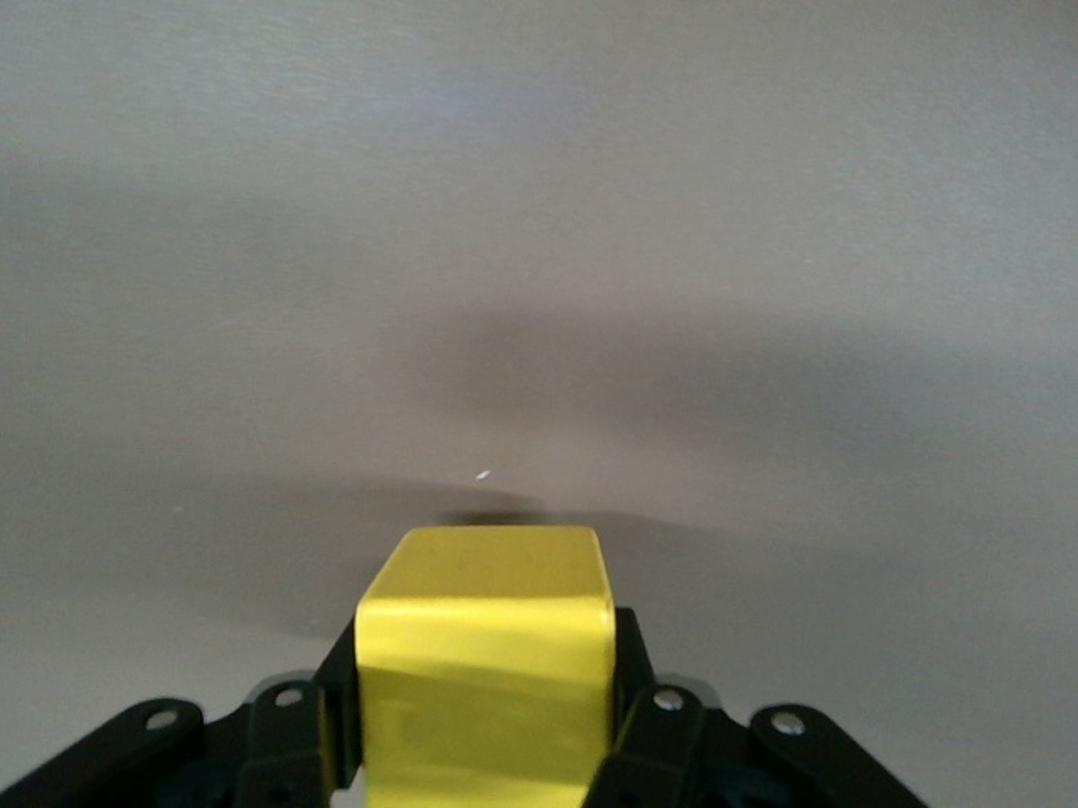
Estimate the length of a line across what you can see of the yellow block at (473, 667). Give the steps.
True span ≈ 4.7 cm
Opposite edges: (359, 667), (612, 667)
Span in the image = 612 − 359 = 253 px
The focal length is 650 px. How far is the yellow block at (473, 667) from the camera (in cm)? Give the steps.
Distance = focal length × true span ÷ span in the image = 650 × 4.7 ÷ 253 = 12.1 cm
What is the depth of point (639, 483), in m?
0.186
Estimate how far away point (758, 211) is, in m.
0.165
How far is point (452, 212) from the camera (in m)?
0.164
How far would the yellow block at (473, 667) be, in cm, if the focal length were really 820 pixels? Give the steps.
Distance = focal length × true span ÷ span in the image = 820 × 4.7 ÷ 253 = 15.2 cm
